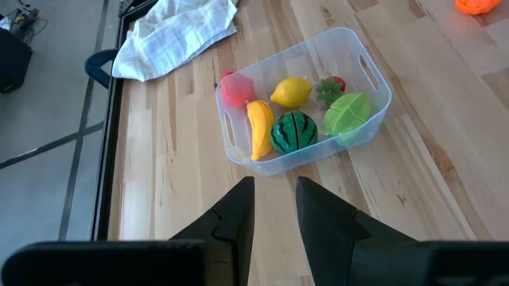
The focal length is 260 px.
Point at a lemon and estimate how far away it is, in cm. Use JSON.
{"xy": [291, 92], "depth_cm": 35.7}
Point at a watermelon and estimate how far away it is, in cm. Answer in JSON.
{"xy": [293, 132], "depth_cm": 32.6}
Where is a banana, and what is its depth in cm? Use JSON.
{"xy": [258, 127], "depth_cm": 35.2}
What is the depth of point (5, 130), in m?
2.495
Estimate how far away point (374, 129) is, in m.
0.313
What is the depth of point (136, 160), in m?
0.473
